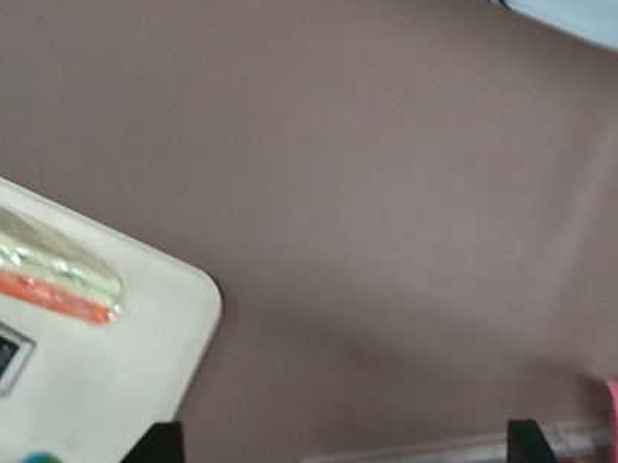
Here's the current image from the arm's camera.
Q: lateral offset of the tray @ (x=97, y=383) from the end effector's fingertips. Use centimeters.
25.4 cm left
In gripper-forward terms, how far away is the tray from the tips? Use centimeters.
~34.6 cm
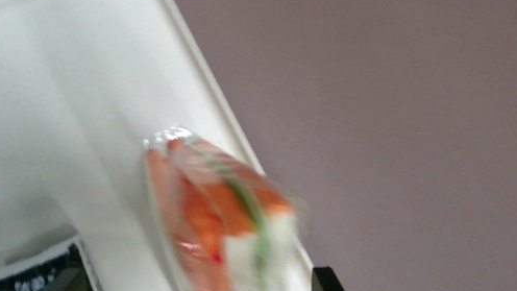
Q: lateral offset of the tray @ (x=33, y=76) from the end effector's fingertips. Use centimeters.
11.4 cm left
In gripper-forward terms, how far away is the tray from the tips? Use centimeters.
~10.9 cm
